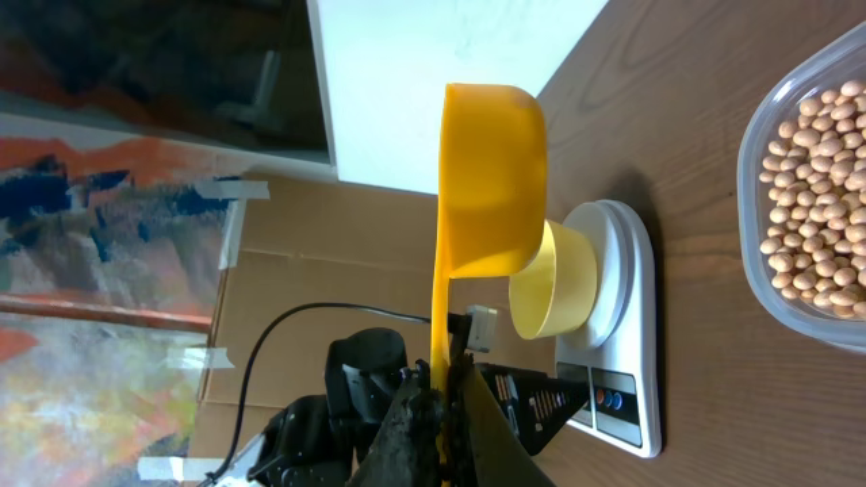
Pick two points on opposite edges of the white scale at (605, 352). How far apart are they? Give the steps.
Real span: about 21.3 cm
Edges: (600, 200), (610, 442)
Span in the image = sqrt((610 - 600)^2 + (442 - 200)^2) = 242 px
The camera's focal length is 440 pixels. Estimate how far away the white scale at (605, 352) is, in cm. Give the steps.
Distance = focal length * real span / span in the image = 440 * 21.3 / 242 = 38.7 cm
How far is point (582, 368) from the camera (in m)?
0.42
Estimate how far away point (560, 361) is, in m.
0.47
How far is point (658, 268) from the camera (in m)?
0.36
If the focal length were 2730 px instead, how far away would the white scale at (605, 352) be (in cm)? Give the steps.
Distance = focal length * real span / span in the image = 2730 * 21.3 / 242 = 240.3 cm
